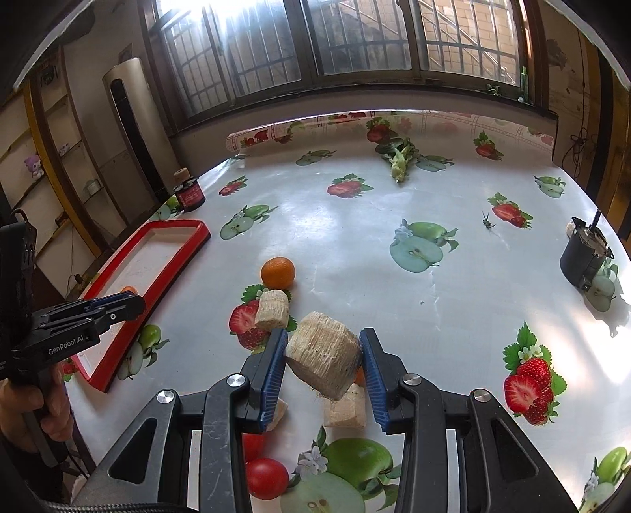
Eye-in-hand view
In the photo, the tan corn chunk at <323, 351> appears, relative to the red tray at <172, 230>, more to the right.
the on-screen vertical direction for getting the red tray at <172, 230> to the tan corn chunk is down
Along the image's vertical axis, the tan corn chunk is displaced from the orange at <277, 271> in this direction: down.
